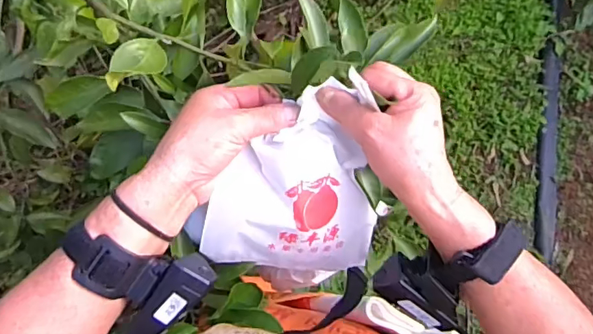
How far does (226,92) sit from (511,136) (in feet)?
4.149

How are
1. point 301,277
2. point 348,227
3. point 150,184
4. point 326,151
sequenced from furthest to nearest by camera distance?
point 301,277
point 348,227
point 326,151
point 150,184

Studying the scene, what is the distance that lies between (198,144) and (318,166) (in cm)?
9.1

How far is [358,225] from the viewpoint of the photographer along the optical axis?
0.441 metres

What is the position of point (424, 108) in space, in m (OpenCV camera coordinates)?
(0.089, -0.041, 0.359)

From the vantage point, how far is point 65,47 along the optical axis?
1.334ft

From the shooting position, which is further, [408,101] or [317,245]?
[317,245]

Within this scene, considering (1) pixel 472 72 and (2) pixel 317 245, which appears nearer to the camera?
(2) pixel 317 245

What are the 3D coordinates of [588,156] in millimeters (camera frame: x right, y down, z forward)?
(840, -29, 1474)

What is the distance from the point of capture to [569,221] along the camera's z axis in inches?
56.12

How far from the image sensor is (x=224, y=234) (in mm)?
420

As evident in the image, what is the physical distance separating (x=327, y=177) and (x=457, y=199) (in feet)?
0.317

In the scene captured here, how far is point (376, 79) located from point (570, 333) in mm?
227

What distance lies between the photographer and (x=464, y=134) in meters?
1.446

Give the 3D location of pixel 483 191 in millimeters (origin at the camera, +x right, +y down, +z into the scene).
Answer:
(520, 67, 1431)

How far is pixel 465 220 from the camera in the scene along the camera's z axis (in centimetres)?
36.4

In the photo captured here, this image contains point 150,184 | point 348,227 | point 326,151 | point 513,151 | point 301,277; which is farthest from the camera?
point 513,151

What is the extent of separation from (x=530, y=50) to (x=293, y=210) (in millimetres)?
1368

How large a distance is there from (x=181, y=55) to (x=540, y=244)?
51.53 inches

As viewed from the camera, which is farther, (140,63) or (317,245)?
(317,245)

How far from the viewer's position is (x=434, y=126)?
36.0 cm

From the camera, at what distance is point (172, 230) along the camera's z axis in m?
0.379

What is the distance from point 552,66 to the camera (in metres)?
1.509
